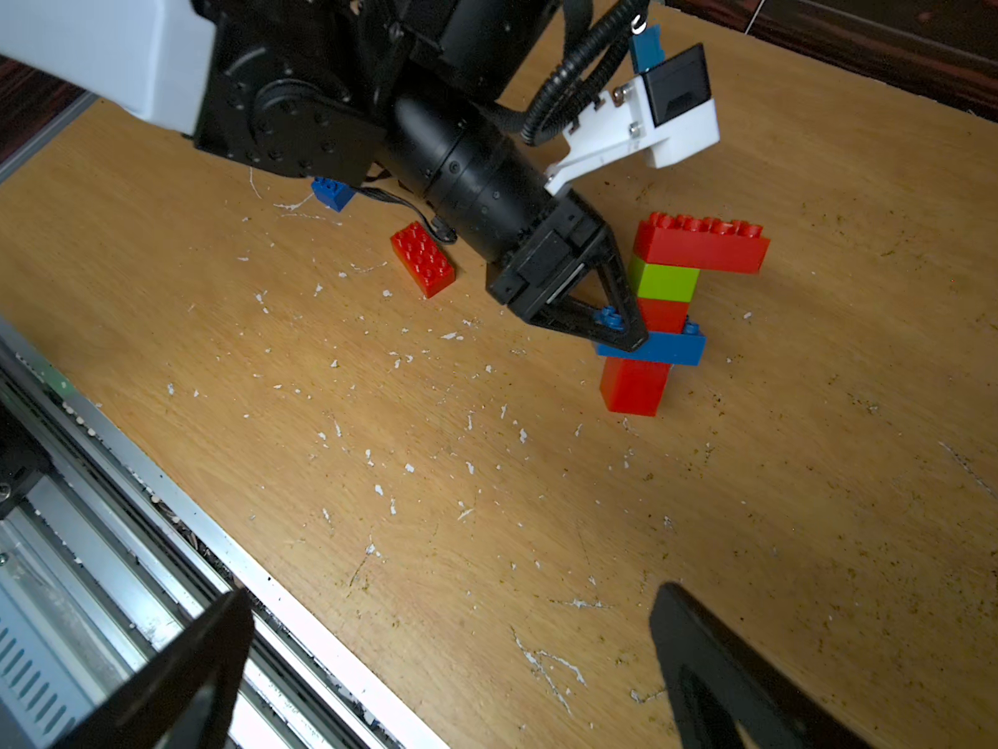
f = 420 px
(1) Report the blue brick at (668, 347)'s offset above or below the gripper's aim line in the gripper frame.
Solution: Down 2.2 centimeters.
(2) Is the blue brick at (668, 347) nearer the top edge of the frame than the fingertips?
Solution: Yes.
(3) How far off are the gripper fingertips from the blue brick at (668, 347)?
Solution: ~24.1 centimeters.
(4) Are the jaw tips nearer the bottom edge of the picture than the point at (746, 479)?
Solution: Yes.
